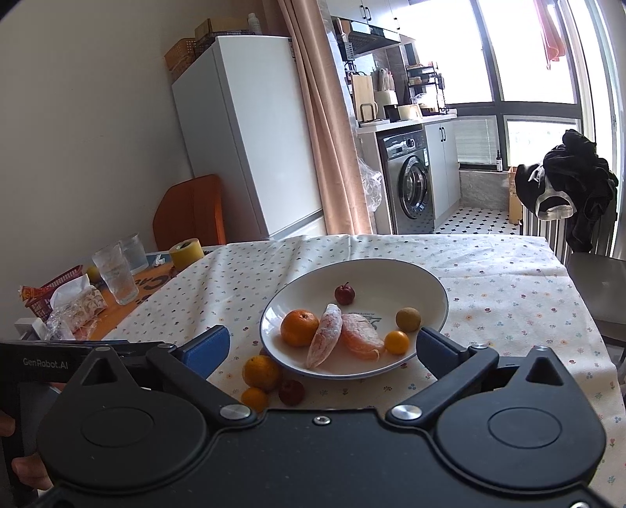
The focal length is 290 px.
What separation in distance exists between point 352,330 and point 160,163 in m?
1.43

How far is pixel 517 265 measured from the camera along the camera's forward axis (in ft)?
1.18

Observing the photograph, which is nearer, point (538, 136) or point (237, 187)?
point (237, 187)

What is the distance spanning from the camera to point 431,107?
2.28m

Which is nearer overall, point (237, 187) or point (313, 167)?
point (237, 187)

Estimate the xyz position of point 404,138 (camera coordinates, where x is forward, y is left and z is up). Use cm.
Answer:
(177.2, -54.9, 79.0)

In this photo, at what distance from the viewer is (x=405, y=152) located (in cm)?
180.4

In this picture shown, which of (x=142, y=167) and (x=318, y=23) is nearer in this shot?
(x=318, y=23)

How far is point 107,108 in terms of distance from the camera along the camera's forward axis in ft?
3.29

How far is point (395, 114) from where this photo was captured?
1.86 m

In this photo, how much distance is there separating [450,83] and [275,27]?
1.98 meters

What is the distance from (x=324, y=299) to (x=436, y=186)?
7.038 feet

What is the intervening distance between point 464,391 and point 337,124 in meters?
1.39

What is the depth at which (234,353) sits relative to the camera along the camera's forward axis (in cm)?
33.8

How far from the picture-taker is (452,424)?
0.05 metres

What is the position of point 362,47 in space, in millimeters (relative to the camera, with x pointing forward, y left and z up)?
(1893, -327, 1700)

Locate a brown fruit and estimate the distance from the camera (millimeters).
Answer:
(408, 319), 296 millimeters

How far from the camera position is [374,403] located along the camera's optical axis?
238 millimetres

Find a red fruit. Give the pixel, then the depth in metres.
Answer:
(344, 294), 0.373 metres
